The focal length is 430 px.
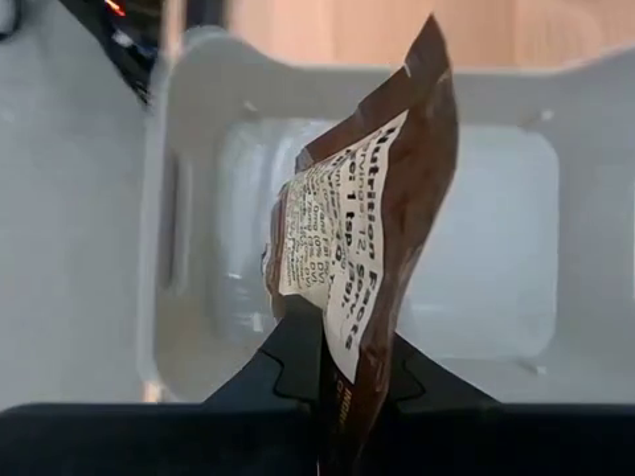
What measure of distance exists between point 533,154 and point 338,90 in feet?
0.350

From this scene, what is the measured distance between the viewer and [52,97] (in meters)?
1.051

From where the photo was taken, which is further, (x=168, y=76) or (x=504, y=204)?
(x=504, y=204)

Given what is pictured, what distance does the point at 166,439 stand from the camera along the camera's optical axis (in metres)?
0.034

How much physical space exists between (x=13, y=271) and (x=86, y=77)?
0.531 m

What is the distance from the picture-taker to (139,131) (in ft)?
3.444

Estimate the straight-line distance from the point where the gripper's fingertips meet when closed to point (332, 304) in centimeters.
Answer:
2.8

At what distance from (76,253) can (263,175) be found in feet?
3.296

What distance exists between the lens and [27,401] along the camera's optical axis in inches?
40.24

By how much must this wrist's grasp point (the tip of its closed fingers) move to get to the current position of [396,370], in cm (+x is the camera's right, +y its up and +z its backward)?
(1.0, 0.0, 4.3)

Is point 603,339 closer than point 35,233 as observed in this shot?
Yes

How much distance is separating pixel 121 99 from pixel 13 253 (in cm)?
47.8

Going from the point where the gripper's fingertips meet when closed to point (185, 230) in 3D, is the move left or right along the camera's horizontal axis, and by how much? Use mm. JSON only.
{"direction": "left", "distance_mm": 56}

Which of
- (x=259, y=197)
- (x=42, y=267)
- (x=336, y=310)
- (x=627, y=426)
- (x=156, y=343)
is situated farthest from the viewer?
(x=42, y=267)

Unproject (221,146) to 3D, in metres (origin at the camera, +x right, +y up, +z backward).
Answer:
(-0.048, 0.046, -0.212)

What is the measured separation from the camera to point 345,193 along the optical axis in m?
0.080

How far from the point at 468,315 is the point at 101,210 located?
3.390ft

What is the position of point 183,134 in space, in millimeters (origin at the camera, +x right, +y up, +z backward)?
(-52, 40, -162)

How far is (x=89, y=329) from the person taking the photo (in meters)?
1.033

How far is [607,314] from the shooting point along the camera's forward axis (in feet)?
0.747

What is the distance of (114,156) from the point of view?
104.7 centimetres

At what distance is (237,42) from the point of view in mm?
208

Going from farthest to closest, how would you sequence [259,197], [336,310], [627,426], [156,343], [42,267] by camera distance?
1. [42,267]
2. [259,197]
3. [156,343]
4. [336,310]
5. [627,426]

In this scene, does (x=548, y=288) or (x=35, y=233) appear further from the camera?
(x=35, y=233)

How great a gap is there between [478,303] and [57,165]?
1.129 metres

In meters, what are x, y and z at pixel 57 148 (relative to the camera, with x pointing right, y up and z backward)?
(-0.664, 0.228, -1.047)

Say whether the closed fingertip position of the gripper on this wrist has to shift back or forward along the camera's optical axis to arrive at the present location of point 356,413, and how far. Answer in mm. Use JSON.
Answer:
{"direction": "back", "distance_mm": 41}
